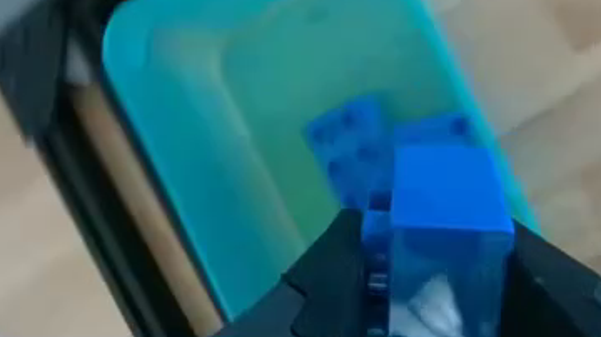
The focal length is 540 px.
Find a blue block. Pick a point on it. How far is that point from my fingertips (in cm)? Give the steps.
Where the fingertips would meet: pixel (421, 242), depth ≈ 11.0 cm
Blue block: pixel (451, 219), depth ≈ 8.5 cm
Ahead = object depth − fingertip depth = 8.5 − 11.0 = -2.5 cm
Right of the fingertips ≈ 0.2 cm
Down from the fingertips ≈ -0.8 cm
Total distance = √(ahead² + right² + down²) = √((-2.5)² + 0.2² + (-0.8)²) = 2.6 cm
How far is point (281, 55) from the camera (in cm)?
27.3
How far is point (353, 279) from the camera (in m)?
0.08
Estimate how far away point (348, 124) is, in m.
0.24
